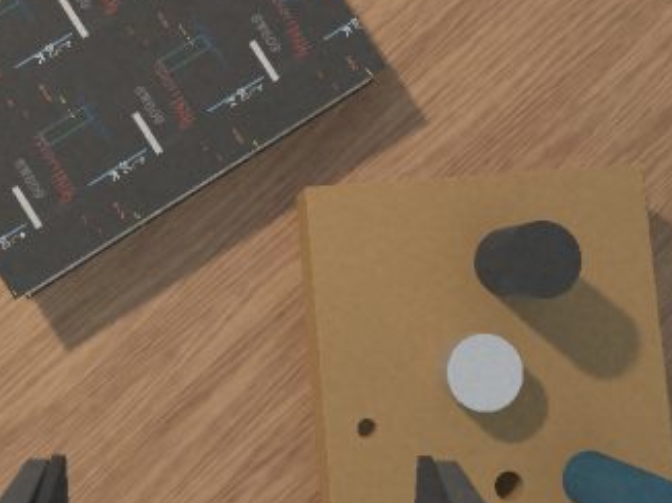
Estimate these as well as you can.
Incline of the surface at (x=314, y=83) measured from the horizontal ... 0 deg
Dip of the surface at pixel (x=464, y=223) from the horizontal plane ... 0 deg
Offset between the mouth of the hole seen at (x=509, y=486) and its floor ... 2 cm
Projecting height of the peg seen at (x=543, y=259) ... 4 cm
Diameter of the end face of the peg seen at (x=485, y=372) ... 3 cm
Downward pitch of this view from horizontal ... 81 deg
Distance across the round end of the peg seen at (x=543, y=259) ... 3 cm
